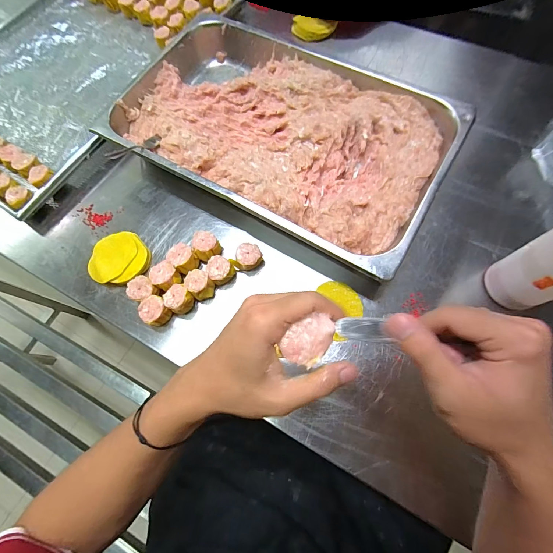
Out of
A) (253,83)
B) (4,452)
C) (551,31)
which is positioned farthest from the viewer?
(551,31)

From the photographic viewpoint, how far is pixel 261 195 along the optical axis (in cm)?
43.7

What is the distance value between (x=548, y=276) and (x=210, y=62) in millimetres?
662

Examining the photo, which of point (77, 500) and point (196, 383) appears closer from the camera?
point (196, 383)

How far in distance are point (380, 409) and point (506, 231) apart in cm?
33.5

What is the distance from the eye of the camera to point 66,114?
572 millimetres

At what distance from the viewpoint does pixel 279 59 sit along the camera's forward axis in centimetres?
53.6

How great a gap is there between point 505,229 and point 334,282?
0.28 m

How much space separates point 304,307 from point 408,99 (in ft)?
1.45

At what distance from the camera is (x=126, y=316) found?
17.22 inches

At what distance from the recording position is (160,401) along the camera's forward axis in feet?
0.80

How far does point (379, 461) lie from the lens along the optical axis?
35.2 centimetres

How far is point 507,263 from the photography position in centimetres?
37.7

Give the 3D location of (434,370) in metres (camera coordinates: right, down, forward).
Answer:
(0.103, 0.061, 0.191)

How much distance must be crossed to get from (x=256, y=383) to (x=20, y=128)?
2.296ft

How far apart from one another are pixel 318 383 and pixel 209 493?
26.7 centimetres

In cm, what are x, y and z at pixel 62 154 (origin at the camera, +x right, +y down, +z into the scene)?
(-39.6, -22.6, 54.8)

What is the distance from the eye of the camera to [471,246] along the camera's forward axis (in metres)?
0.45

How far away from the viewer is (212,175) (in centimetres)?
46.3

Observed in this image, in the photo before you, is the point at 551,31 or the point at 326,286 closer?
the point at 326,286

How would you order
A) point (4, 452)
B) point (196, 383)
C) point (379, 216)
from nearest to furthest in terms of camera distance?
1. point (196, 383)
2. point (379, 216)
3. point (4, 452)

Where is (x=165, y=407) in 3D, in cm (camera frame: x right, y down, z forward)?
(-8.9, 10.5, 23.6)

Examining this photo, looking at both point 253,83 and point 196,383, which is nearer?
point 196,383
